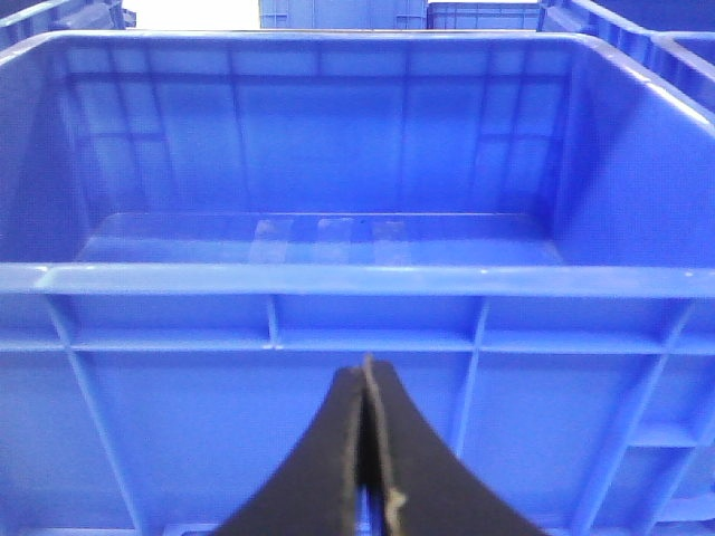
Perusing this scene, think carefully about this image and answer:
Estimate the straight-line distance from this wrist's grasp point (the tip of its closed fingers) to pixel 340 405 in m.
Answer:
0.024

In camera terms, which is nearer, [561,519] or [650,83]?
[561,519]

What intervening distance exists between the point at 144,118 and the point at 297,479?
418 mm

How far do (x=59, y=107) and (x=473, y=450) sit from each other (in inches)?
14.87

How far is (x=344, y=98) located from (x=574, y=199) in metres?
0.187

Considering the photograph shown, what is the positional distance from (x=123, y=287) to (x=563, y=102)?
1.172 feet

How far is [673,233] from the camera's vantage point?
0.933 feet

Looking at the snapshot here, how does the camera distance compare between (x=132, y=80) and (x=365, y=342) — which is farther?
(x=132, y=80)

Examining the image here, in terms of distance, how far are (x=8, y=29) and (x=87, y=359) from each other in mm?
375

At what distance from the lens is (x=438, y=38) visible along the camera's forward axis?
39.8 centimetres

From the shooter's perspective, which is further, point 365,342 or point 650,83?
point 650,83

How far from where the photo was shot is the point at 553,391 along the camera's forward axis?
0.192 meters

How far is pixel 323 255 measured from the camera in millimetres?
430

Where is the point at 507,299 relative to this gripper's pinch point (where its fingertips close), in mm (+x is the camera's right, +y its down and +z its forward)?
(44, -19, 49)

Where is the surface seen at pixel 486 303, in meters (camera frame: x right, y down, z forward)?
(0.038, 0.014, 0.165)

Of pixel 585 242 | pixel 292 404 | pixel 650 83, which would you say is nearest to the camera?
pixel 292 404

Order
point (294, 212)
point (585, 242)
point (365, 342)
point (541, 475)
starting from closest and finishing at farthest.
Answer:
point (365, 342), point (541, 475), point (585, 242), point (294, 212)

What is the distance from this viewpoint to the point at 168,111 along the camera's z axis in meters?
0.430

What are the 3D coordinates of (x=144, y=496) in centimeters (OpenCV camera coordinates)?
(-8.8, 9.7, 22.3)

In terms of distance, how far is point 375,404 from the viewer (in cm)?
9.4

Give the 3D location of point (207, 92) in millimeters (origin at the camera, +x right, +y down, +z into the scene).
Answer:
(-118, -126, 421)

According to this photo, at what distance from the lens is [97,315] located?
6.77 inches

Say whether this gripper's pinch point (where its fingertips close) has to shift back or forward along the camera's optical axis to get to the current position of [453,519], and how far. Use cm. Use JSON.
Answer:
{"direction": "back", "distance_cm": 5.4}

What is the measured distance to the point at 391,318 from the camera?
17.2cm

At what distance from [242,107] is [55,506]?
0.298m

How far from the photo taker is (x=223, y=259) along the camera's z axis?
1.402ft

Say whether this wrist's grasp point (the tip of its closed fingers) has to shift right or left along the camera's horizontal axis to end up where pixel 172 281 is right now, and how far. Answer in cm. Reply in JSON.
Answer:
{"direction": "left", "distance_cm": 5.7}
